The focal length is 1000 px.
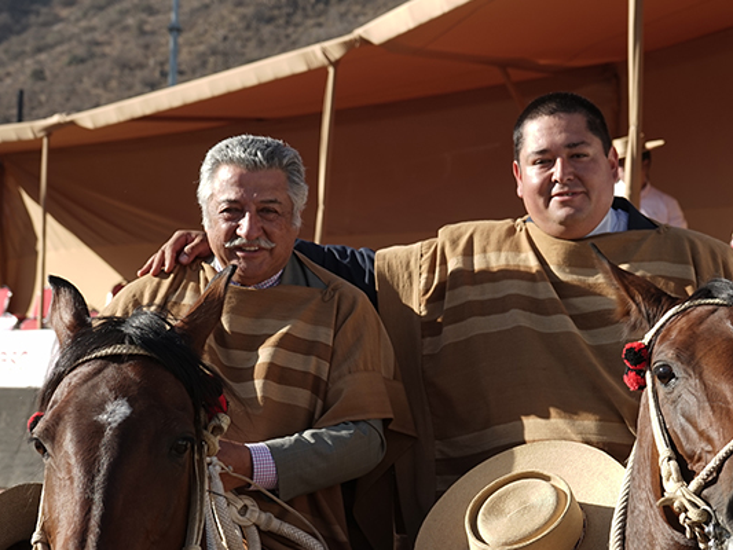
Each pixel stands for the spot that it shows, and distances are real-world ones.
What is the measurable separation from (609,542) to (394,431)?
48.1 inches

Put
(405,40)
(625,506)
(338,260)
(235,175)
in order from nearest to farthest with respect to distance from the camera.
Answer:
(625,506) → (235,175) → (338,260) → (405,40)

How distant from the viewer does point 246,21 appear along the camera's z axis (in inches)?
2564

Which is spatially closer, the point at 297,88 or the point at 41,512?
the point at 41,512

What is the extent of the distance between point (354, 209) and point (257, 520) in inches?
399

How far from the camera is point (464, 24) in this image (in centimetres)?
862

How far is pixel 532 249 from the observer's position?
13.7 ft

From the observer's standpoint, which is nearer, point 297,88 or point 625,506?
point 625,506

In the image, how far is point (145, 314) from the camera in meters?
2.79

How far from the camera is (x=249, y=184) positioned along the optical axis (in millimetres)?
3687

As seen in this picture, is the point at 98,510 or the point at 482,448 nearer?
the point at 98,510

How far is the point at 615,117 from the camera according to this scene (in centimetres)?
1088

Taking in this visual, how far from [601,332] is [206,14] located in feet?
230

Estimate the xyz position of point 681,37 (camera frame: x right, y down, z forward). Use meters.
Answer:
(3.18, -2.40, 10.04)

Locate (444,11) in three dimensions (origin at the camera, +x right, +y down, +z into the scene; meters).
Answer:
(0.62, -2.07, 7.87)

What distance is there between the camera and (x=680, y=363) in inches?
99.6

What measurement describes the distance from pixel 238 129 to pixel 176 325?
10723mm

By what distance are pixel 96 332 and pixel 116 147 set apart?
42.3ft

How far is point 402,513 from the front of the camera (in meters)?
4.12

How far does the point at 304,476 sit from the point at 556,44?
24.3 ft

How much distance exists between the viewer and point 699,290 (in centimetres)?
272

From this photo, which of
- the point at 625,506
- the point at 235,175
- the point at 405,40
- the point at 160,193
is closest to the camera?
the point at 625,506

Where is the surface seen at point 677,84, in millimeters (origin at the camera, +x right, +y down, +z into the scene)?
(3240, -1986, 10362)
